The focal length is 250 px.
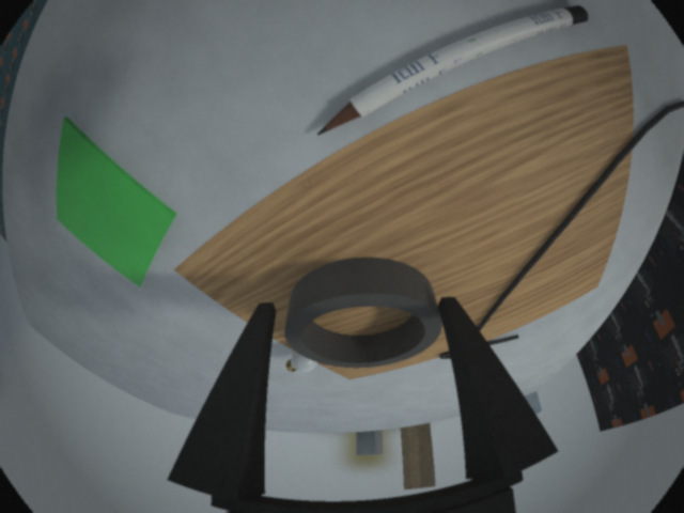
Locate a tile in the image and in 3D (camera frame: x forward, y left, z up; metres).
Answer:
(108, 206), at (0.099, 0.138, 0.029)

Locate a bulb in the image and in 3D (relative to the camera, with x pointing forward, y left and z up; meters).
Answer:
(299, 363), at (0.187, 0.034, -0.087)

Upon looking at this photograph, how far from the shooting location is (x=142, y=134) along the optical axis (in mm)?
78

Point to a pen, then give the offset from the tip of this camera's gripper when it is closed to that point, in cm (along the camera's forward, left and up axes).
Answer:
(453, 59), offset (-6.9, -2.7, 8.9)

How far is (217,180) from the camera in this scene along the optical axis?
9.8 centimetres

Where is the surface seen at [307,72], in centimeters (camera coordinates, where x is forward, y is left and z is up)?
(6.9, 1.2, 6.4)

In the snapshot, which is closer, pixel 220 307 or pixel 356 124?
pixel 356 124

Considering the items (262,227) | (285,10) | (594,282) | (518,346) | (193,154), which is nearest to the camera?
(285,10)

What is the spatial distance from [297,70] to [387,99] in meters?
0.033

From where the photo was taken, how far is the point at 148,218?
0.107 m

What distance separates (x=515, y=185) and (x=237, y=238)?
142 millimetres

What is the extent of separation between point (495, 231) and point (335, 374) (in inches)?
8.80

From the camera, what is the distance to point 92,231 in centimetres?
11.1

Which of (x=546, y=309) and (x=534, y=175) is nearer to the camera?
(x=534, y=175)

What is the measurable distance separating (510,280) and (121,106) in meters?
0.245

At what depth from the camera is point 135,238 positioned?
11.7cm

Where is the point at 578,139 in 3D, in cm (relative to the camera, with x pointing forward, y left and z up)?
(7.3, -11.7, 5.8)

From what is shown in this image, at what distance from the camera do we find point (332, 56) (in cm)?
6.5

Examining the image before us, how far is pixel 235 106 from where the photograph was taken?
0.250 feet

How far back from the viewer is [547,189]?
3.76 inches
